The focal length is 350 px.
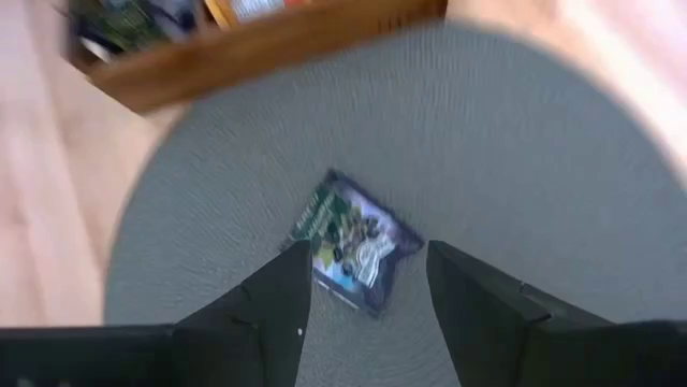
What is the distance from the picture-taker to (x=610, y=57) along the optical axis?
0.23 m

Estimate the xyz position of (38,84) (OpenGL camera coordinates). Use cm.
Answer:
(-26.3, 9.7, -29.9)

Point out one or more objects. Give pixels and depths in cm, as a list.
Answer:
- sachet (350, 241): 21.3 cm

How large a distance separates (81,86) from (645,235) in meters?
0.42

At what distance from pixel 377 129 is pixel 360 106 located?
0.070ft

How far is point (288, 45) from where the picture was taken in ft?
0.80

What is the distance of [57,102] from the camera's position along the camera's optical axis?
0.954ft

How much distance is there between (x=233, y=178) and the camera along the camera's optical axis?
248mm

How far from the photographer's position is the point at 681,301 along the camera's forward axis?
0.616ft

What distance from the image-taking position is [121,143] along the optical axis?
0.27 metres

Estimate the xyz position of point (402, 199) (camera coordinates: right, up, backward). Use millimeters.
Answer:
(40, -3, -226)

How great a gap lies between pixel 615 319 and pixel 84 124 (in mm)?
395

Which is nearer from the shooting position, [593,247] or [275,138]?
[593,247]

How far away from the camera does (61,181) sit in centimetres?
27.2

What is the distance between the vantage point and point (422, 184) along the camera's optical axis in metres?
0.23

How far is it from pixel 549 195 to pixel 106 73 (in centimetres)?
28.9

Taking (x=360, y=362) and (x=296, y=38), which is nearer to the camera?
(x=360, y=362)

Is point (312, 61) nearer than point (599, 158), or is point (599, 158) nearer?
point (599, 158)
